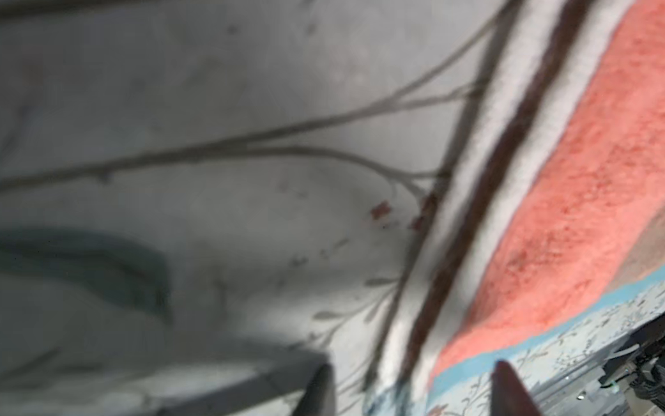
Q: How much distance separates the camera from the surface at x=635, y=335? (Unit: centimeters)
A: 33.8 centimeters.
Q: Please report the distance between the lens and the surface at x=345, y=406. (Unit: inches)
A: 5.0 inches.
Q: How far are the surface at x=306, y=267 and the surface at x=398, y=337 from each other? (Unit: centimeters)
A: 4.0 centimeters.
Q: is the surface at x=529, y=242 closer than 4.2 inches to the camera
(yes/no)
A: Yes.
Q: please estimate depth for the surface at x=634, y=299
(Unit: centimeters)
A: 23.4 centimeters.
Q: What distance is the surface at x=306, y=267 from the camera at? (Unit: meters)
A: 0.074 meters.
